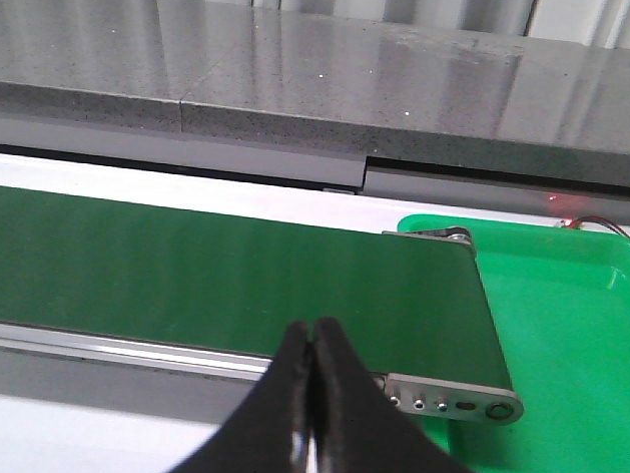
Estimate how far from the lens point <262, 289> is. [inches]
approx. 13.9 inches
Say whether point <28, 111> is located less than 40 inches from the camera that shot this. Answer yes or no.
yes
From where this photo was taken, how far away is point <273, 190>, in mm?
approx. 608 millimeters
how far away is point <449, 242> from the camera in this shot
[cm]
approx. 42.2 centimeters
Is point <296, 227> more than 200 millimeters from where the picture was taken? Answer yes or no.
yes
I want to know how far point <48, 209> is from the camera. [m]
approx. 0.406 meters
